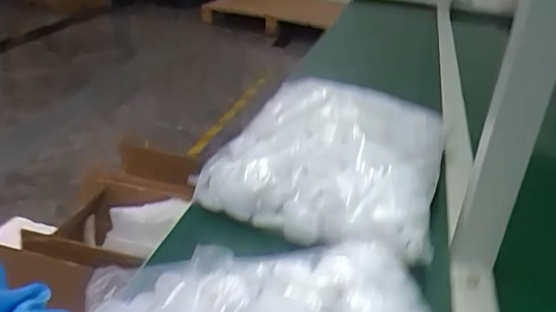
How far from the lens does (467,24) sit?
5.130 ft

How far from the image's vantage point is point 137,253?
85.9cm

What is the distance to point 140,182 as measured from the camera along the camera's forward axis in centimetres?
105.8

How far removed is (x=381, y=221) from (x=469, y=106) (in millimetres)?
445

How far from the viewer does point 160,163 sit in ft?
4.356

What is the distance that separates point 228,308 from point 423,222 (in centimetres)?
23.2

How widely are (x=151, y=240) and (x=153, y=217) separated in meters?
0.039

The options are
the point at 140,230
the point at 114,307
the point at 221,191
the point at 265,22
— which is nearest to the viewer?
the point at 114,307

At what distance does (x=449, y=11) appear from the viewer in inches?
62.77

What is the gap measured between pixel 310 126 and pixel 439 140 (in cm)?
21.6

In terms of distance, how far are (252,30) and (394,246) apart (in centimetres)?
217.3

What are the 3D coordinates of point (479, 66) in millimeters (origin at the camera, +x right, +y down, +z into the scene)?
(295, -131, 774)

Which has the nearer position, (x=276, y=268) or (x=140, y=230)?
(x=276, y=268)

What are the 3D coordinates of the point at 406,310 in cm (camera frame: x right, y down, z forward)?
(10.7, 12.8, 43.8)

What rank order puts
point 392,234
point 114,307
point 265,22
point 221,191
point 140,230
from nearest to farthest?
point 114,307, point 392,234, point 221,191, point 140,230, point 265,22

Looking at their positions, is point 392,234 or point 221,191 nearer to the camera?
point 392,234

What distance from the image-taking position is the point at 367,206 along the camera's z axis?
540 mm

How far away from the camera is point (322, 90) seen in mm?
690

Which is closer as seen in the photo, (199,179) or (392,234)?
(392,234)

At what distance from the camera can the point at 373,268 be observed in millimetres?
476

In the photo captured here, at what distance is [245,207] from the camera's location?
57.1cm

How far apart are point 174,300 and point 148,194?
60.0 centimetres

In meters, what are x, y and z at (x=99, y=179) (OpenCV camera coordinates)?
(-0.358, 0.048, 1.062)
